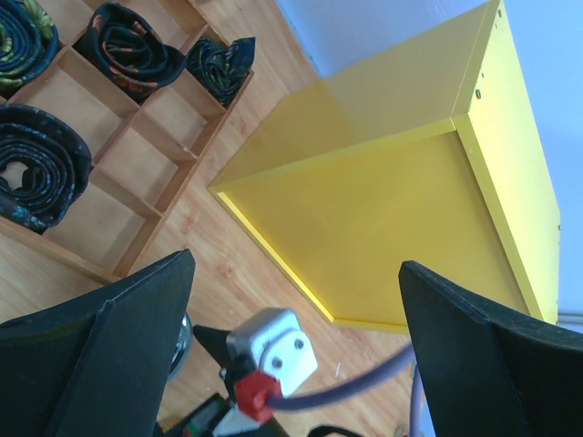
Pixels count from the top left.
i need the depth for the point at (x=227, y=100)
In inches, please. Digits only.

18.8

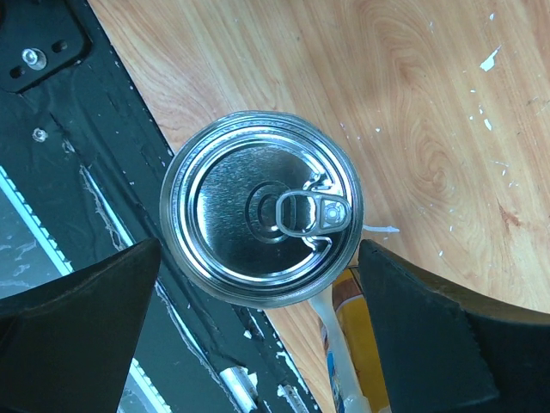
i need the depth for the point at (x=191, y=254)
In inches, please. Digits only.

5.7

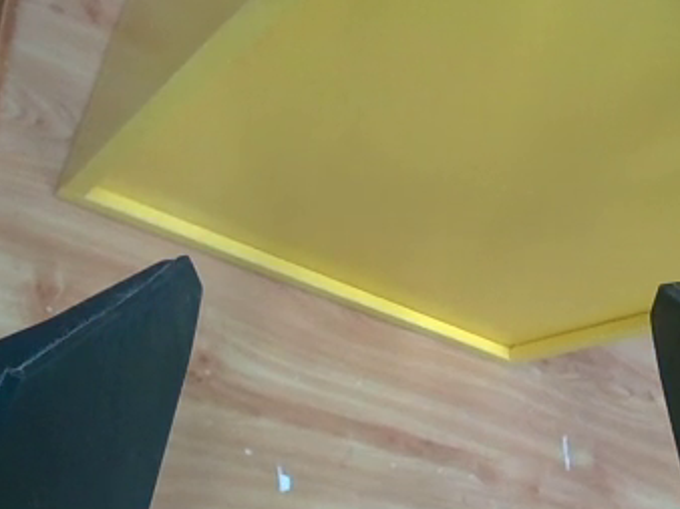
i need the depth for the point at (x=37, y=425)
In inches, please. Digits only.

3.8

